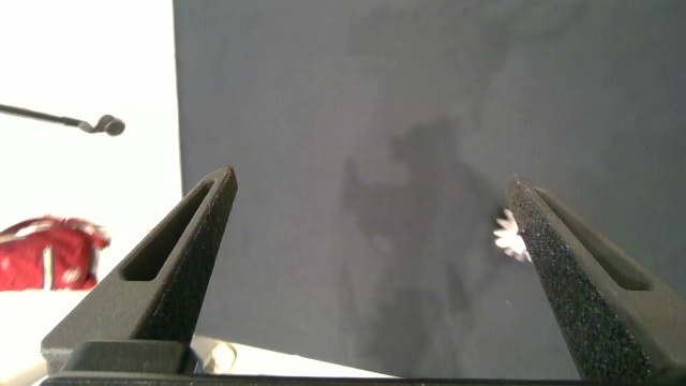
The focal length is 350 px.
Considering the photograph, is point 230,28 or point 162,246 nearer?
point 162,246

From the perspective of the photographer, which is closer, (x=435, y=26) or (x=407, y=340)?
(x=435, y=26)

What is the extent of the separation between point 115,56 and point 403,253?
1384mm

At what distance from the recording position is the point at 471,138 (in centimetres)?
31.3

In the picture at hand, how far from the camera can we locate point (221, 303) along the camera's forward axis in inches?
16.25

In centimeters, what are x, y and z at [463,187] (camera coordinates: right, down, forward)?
(11.2, -0.5, 32.3)

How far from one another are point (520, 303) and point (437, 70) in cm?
23.3

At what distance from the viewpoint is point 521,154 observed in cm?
30.6

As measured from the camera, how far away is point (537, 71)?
29.1 cm

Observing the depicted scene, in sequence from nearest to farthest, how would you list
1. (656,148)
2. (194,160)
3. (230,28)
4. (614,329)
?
(614,329) < (656,148) < (230,28) < (194,160)

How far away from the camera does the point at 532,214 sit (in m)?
0.111

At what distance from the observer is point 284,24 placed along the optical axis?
0.333 meters

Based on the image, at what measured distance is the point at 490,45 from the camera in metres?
0.296

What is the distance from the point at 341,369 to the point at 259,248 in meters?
0.165

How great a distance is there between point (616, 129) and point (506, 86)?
0.095m

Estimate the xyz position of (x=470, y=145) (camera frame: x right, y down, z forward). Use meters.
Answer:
(0.115, -0.043, 0.315)

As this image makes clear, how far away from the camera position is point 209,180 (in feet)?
0.375
